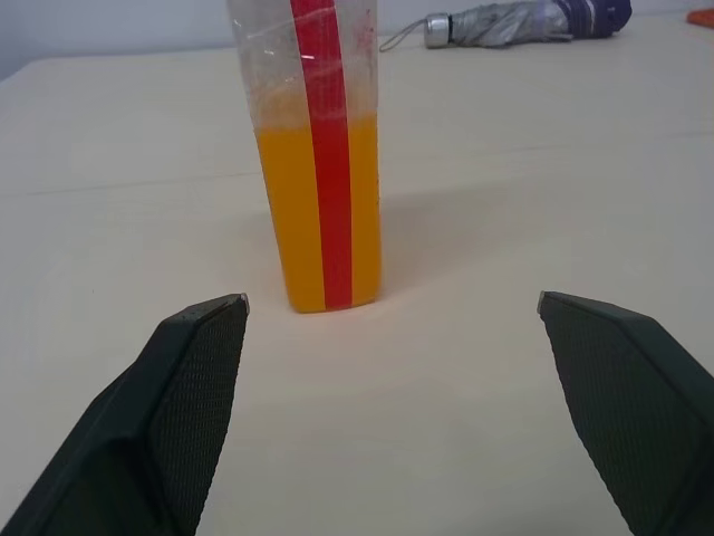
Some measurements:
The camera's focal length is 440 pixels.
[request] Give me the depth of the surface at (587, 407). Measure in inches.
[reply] 3.3
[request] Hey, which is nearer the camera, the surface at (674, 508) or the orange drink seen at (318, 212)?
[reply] surface at (674, 508)
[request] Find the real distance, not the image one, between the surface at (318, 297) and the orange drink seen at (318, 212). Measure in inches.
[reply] 1.5
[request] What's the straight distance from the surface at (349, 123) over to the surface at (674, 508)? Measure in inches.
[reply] 5.1
